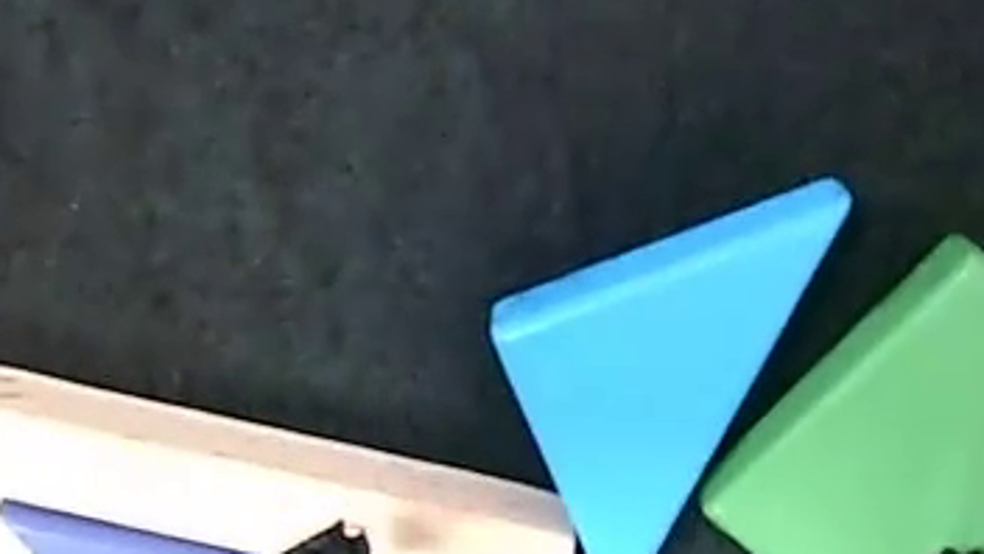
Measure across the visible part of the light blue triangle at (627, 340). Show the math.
Actual size ≈ 2.3 cm
Endpoints: (535, 288), (742, 405)
Size in pixels = √((742 - 535)² + (405 - 288)²) = 238 px
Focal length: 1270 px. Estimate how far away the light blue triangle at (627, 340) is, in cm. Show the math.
Distance = focal length · actual size / size in pixels = 1270 · 2.3 / 238 = 12.3 cm
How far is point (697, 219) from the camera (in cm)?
12.2
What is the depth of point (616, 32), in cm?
11.5
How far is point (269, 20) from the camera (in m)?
0.116
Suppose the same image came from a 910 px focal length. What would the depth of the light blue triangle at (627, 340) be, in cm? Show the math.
Distance = focal length · actual size / size in pixels = 910 · 2.3 / 238 = 8.8 cm
